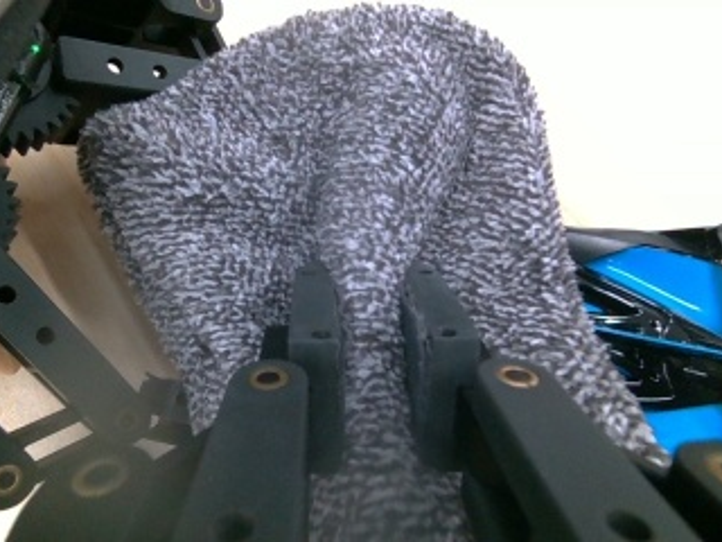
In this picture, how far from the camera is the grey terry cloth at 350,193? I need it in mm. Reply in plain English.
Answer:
The grey terry cloth at 350,193 is at a depth of 99 mm.
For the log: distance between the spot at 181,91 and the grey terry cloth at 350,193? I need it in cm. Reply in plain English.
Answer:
The 3D distance between the spot at 181,91 and the grey terry cloth at 350,193 comes to 4 cm.
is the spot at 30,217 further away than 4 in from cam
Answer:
Yep.
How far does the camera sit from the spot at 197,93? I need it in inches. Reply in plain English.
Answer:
From the viewpoint of this photo, the spot at 197,93 is 4 in away.
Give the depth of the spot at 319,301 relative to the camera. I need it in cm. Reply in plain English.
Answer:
The spot at 319,301 is at a depth of 8 cm.
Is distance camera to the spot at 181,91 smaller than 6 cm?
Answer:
Nope.
